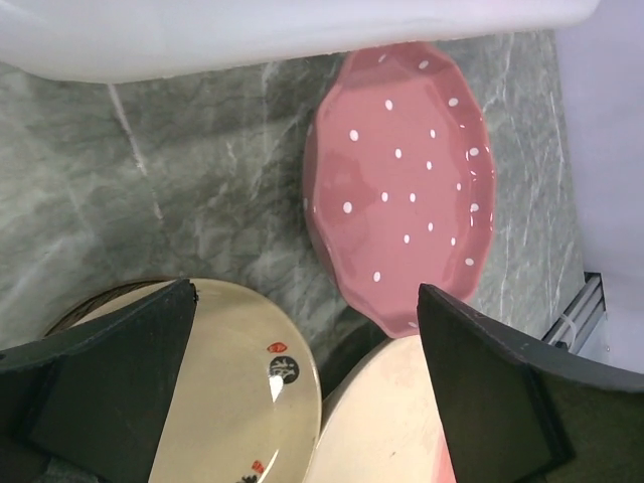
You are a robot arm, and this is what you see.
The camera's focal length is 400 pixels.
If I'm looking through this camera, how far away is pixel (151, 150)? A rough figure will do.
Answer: Looks like 21 cm.
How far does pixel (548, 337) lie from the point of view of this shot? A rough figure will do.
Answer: Its depth is about 55 cm.
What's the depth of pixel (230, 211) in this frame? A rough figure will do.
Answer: Depth: 24 cm.
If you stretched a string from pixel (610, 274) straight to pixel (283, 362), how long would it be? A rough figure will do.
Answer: About 67 cm.
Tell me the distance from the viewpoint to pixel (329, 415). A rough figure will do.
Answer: It's 24 cm away.
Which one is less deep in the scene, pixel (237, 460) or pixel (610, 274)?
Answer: That's pixel (237, 460).
